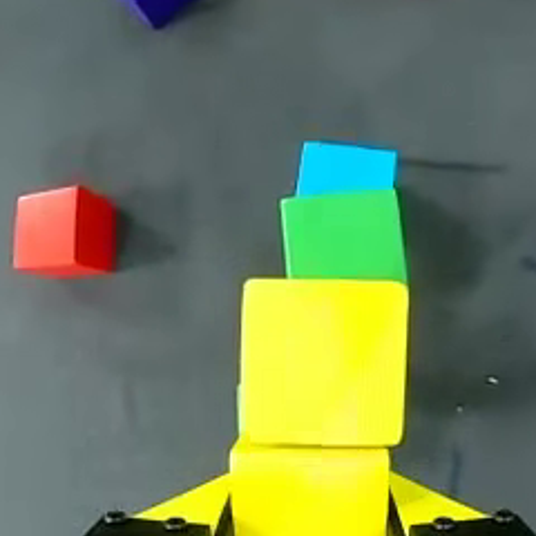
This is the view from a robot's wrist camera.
1. Which sideways nudge to the green cube at (340, 235) is the risky one with the red cube at (68, 228) nearby, left or right from the camera's view?
Left
2. For a viewer looking at a mirror reflection of this photo, which item sits on the left-hand side, the red cube at (68, 228) or the green cube at (340, 235)?
The green cube
3. Picture a shutter sliding up over the image from the bottom. Which gets covered first: the yellow cube at (324, 340) or the green cube at (340, 235)?
The yellow cube
